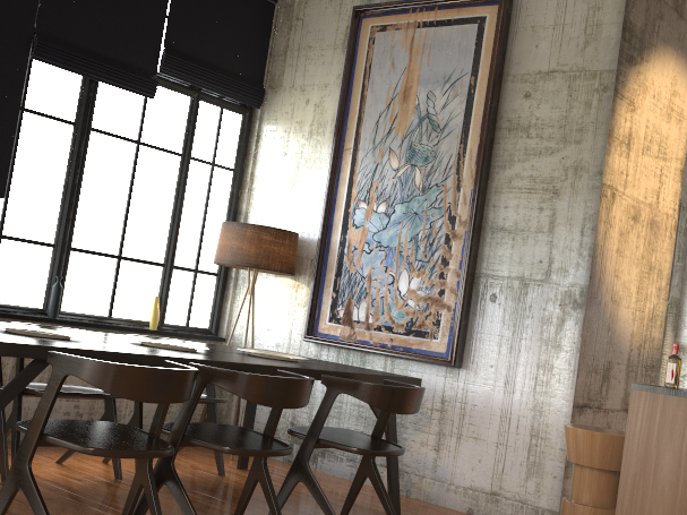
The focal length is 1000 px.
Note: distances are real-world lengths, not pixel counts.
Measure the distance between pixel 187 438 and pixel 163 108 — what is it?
438 cm

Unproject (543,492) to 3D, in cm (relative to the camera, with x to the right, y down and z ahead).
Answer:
(148, 174, 746)

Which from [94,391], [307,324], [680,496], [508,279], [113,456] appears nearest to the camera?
[680,496]

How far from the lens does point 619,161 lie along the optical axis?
772cm

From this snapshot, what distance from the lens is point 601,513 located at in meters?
5.21

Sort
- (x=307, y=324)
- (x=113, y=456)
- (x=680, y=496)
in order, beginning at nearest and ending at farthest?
(x=680, y=496) < (x=113, y=456) < (x=307, y=324)

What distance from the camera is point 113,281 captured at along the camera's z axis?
8.83 metres

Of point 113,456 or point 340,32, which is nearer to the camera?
point 113,456

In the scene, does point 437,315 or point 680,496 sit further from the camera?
point 437,315

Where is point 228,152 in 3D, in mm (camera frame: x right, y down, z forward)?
(-1126, -1026, 9757)

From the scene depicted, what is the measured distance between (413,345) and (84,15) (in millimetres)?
3870

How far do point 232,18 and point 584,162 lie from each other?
150 inches

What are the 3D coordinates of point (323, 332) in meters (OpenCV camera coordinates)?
(-0.18, 0.67, 8.95)

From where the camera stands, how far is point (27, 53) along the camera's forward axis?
792 centimetres

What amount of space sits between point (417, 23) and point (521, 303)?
2707 millimetres

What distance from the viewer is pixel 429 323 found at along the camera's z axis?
8.24m

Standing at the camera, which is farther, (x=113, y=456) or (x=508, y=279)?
(x=508, y=279)

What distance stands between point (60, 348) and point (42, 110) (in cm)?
369

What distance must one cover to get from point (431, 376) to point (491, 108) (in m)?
2.23

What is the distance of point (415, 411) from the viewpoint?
21.1ft

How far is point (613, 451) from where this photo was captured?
5.20 meters

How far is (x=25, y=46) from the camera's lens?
7904 millimetres

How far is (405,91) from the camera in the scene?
28.7 feet
